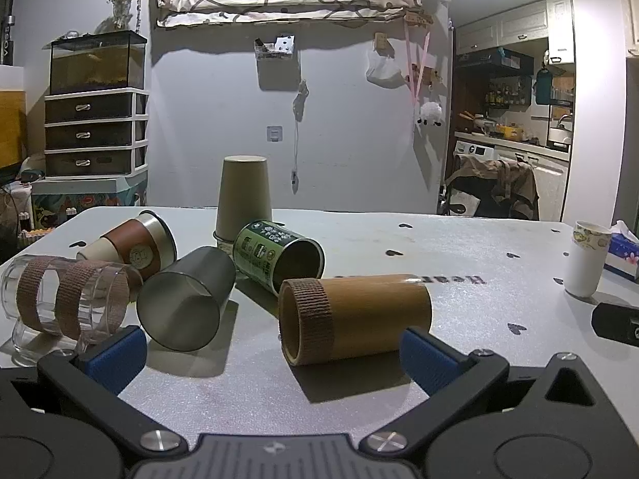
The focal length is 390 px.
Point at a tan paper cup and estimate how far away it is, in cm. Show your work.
Location: (242, 199)
Edges: (218, 200), (270, 200)
Size in pixels = 270 - 218 = 52 px
Physical size ≈ 6.5 cm
Depth = focal length * physical size / size in pixels = 390 * 6.5 / 52 = 48.8 cm
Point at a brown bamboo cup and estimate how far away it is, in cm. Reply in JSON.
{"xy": [356, 317], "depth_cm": 28.6}
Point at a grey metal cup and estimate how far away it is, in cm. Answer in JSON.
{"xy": [186, 306], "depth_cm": 30.8}
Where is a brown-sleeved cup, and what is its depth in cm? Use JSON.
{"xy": [135, 248], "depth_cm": 40.7}
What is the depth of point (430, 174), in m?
1.354
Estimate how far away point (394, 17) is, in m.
1.138
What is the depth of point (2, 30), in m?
1.068
